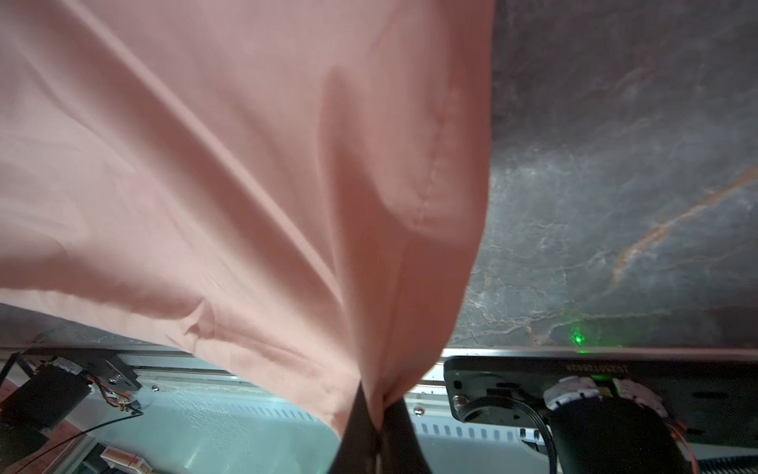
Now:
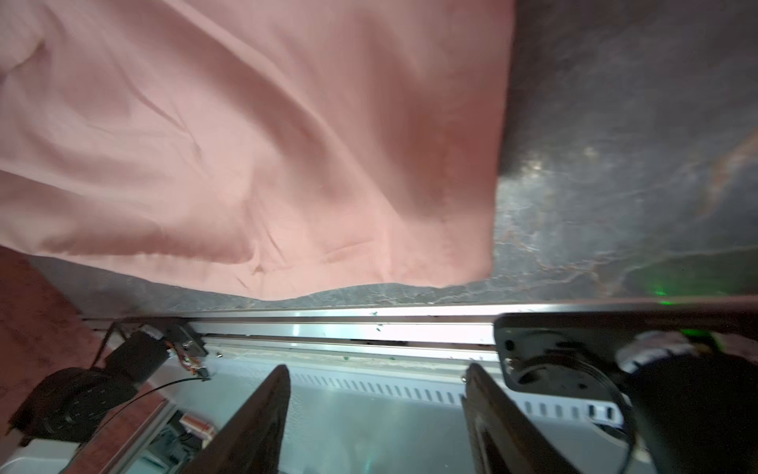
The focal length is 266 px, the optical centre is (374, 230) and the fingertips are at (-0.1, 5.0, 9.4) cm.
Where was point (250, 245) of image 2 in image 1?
[187, 299]
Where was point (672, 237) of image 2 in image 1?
[587, 303]
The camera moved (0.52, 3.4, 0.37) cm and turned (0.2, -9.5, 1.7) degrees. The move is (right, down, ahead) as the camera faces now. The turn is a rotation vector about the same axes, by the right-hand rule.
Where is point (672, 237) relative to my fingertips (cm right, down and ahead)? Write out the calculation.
Match in image 1: (587, 303)
Lens distortion: small
With the camera's turn undone = (587, 303) rotated by (-0.2, 9.5, -1.7) degrees = (674, 308)
Parallax in y = 308 − 237 = 71 px
Pixels from centre = 308 − 230 = 78 px
Depth = (focal length × move down − pixels from centre × move ahead) / parallax = (266 × 3.4 − 78 × 0.37) / 71 = (904.4 − 28.86) / 71 = 875.54 / 71 = 12.3 cm
Right of the camera = (x − centre x) × depth / focal length = (672 − 374) × 12.3 / 266 = 13.8 cm
Down from the camera = (y − centre y) × depth / focal length = (237 − 230) × 12.3 / 266 = 0.3 cm
Offset = (right, down, depth) − fingertips = (13.8, 0.3, 12.3) − (-0.1, 5.0, 9.4) = (13.9, -4.7, 2.9) cm
Would closing now pinch that exact spot? no
